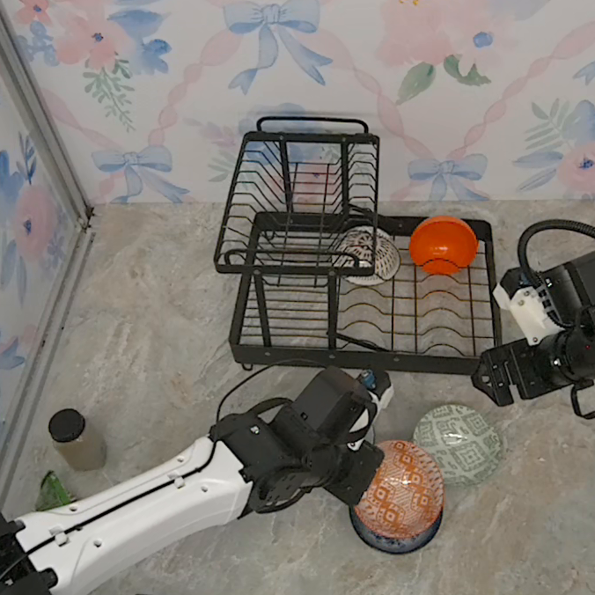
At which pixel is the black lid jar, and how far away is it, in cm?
(68, 430), 84.4 cm
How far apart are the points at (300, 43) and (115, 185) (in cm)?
46.2
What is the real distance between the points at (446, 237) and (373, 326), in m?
0.19
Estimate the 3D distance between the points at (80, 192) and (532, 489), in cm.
93.2
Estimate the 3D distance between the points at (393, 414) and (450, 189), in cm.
47.3
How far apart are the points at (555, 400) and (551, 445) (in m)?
0.07
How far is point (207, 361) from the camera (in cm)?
102.3
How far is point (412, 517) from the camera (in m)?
0.82
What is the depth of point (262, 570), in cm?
82.9
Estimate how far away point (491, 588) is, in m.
0.82
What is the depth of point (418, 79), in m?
1.07
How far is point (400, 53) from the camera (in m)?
1.03
